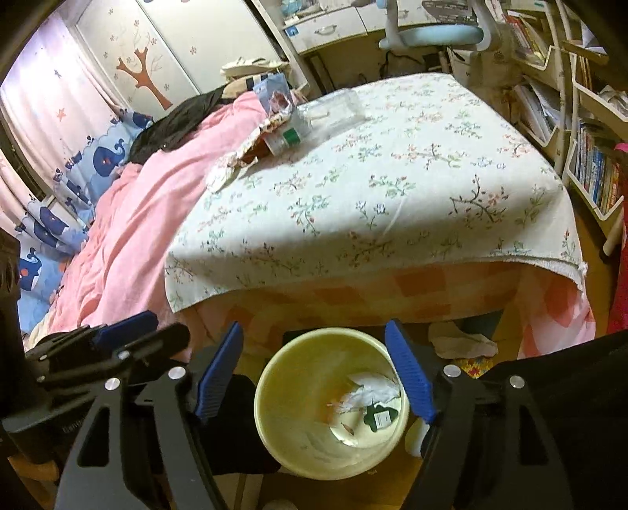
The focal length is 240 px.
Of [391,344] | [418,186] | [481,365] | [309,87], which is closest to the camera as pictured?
[391,344]

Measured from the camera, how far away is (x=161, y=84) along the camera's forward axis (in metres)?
1.035

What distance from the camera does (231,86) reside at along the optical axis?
0.752 metres

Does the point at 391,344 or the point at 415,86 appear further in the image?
the point at 415,86

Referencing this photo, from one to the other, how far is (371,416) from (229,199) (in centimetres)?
47.7

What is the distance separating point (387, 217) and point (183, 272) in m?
0.259

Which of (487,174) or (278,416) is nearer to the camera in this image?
(487,174)

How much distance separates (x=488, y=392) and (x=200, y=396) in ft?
0.320

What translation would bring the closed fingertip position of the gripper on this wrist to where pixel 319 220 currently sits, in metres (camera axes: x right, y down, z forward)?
(0.005, -0.076, 0.086)

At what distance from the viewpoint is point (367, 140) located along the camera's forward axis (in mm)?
279

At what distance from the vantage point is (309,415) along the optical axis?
406 mm

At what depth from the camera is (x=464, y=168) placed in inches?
6.97

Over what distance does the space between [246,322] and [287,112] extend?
1.134ft

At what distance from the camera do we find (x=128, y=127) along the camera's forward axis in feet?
3.555

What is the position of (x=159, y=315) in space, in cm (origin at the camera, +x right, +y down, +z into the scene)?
(-22.6, 7.6, 29.7)

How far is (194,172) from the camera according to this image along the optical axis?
44.3 cm

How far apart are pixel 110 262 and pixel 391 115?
53.4cm

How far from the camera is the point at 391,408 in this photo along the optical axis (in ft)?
1.283

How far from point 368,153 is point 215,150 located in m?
0.425

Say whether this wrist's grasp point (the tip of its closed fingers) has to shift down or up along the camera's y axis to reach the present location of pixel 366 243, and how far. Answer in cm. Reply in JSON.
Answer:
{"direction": "up", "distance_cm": 5.3}

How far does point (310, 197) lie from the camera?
24.5 cm

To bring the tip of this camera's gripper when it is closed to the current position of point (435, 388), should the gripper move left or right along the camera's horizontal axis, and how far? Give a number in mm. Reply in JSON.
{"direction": "right", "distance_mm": 40}

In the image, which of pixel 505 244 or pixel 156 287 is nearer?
pixel 505 244

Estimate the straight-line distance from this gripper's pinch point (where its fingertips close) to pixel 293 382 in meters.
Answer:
0.289

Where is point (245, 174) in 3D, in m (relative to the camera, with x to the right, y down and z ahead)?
(-0.112, -0.147, 0.367)

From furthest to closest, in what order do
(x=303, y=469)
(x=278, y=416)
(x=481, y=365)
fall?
(x=481, y=365)
(x=278, y=416)
(x=303, y=469)

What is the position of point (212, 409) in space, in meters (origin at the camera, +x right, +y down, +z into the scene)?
(-0.035, 0.050, 0.067)
